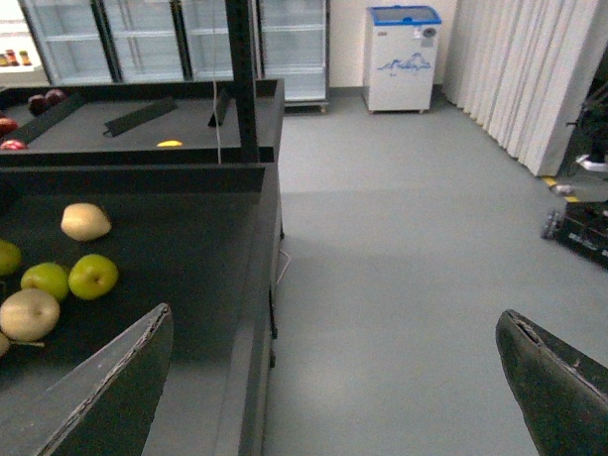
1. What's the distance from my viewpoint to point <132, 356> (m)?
Around 0.078m.
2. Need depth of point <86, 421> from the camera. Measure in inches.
Around 2.6in.
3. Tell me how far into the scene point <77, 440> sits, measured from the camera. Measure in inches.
Around 2.5in.
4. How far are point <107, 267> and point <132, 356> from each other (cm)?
Around 69.3cm.
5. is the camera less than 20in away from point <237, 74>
No.
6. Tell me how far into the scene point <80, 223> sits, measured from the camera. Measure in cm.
Around 80.0cm.
